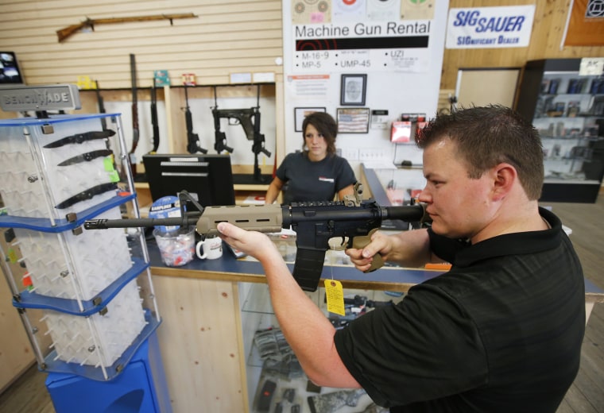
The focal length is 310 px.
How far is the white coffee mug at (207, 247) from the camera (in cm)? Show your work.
Edges: (195, 248), (222, 248)
Physical size ≈ 12.2 cm
Size in pixels = 222 - 195 = 27 px
Distance from the camera = focal length * physical size / size in pixels = 310 * 12.2 / 27 = 140.1 cm
